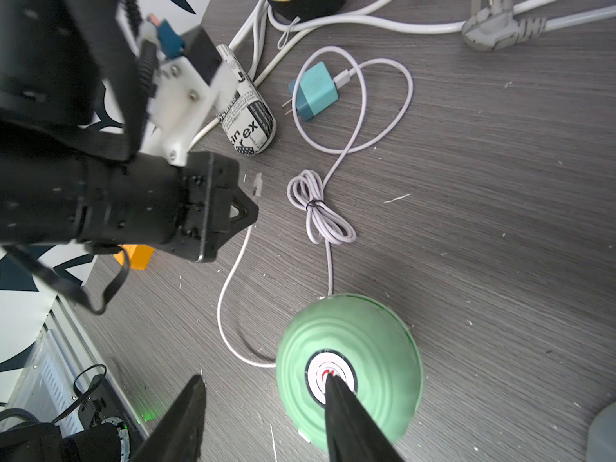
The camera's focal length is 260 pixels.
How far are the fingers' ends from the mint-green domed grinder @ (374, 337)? It measures 7 centimeters.
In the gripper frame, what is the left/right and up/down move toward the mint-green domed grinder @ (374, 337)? The gripper should go 6 centimeters right and 2 centimeters down.
